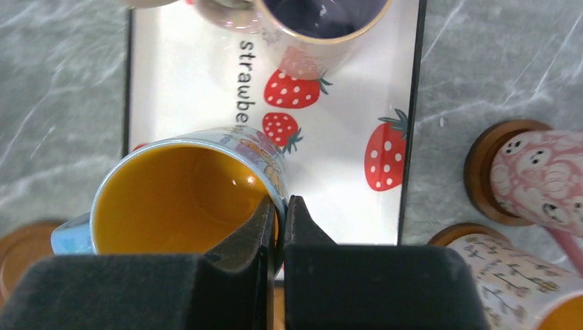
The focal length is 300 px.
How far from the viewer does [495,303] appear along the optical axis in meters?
0.214

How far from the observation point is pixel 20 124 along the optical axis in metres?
0.277

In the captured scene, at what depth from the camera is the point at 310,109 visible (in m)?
0.288

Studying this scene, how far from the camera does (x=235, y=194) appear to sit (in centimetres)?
19.7

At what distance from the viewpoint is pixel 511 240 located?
12.42 inches

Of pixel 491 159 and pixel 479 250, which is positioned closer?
pixel 479 250

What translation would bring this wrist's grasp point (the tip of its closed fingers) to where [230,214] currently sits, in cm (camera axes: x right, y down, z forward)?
(-3.8, 1.4, 4.6)

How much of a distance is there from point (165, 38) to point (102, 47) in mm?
60

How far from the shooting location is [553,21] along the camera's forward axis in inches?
11.76

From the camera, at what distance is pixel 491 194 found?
0.295 m

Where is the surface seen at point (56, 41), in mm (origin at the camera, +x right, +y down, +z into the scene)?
(-223, -113, 273)

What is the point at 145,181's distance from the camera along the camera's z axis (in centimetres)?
14.8

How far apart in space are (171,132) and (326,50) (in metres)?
0.174

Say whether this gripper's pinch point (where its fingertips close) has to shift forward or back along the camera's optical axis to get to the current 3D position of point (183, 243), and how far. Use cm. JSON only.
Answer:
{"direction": "forward", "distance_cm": 2.0}

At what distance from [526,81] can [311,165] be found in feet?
0.781

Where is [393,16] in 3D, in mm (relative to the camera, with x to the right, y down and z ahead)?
(92, -140, 283)

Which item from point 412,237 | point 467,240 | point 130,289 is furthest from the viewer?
point 412,237

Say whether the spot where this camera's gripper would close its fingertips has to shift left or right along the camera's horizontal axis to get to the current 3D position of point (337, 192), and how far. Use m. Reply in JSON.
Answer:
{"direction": "right", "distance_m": 0.046}

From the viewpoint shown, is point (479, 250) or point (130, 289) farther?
point (479, 250)

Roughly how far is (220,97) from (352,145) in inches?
5.31

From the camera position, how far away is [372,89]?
29.0 cm

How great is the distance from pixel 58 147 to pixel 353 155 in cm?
28.3

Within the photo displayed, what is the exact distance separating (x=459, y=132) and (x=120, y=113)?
33.4 centimetres

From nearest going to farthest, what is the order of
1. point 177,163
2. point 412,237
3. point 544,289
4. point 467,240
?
point 177,163 → point 544,289 → point 467,240 → point 412,237

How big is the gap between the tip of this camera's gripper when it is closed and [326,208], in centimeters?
15.4

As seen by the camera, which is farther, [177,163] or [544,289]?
[544,289]

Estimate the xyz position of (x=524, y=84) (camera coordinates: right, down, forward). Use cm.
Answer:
(23.4, -8.1, 30.2)
